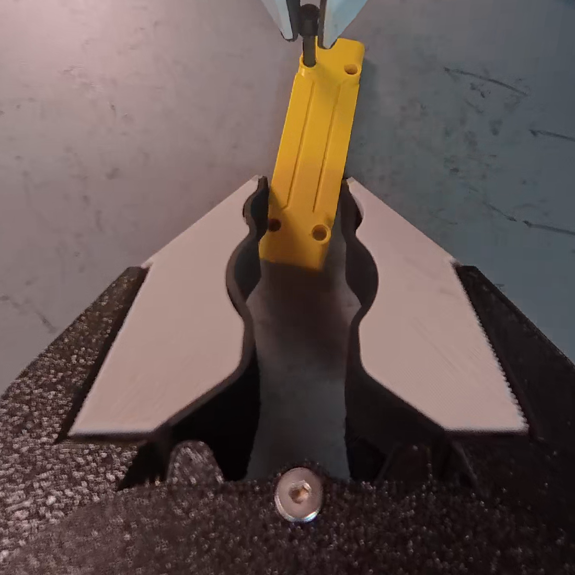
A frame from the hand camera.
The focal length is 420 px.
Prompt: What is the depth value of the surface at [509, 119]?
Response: The depth is 15.0 cm.

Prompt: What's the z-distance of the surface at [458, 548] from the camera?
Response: I'd say 5.1 cm.

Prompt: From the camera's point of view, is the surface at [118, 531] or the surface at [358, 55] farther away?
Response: The surface at [358, 55] lies farther out.

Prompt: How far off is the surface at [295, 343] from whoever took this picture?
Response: It's roughly 14.8 cm from the lens.

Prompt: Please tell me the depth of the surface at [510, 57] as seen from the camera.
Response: Close to 15.2 cm.

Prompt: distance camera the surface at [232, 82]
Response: 15.4 cm from the camera.

